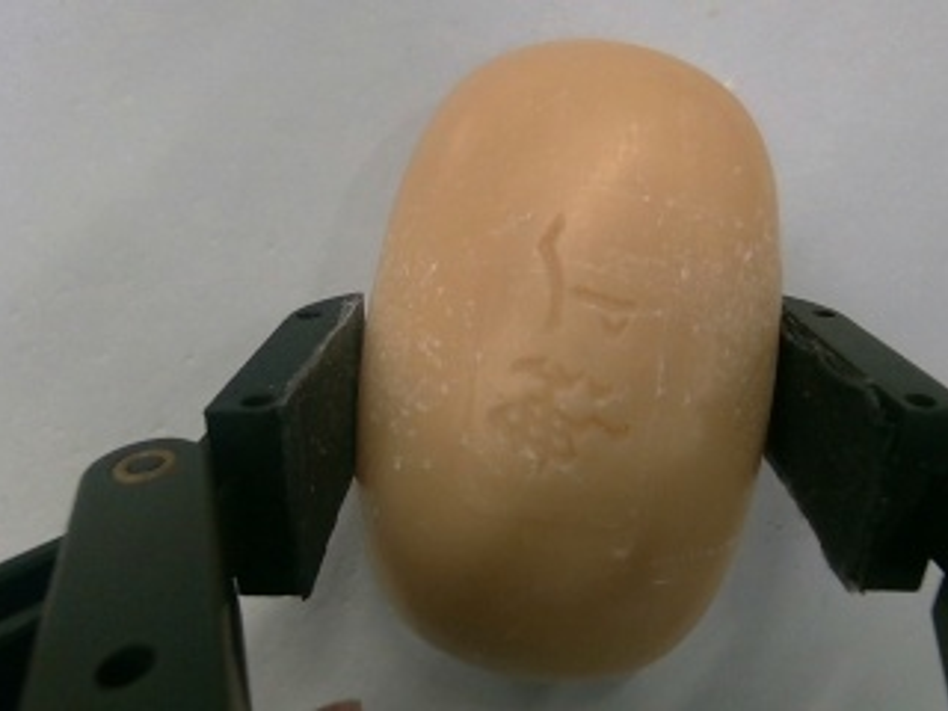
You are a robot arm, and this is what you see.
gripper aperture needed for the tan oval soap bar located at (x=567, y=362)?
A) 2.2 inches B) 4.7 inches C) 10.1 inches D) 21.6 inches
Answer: A
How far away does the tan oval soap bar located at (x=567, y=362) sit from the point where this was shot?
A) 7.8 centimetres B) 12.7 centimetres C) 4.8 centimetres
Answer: A
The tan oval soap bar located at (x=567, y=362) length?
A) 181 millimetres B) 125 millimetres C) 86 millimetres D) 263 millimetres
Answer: C
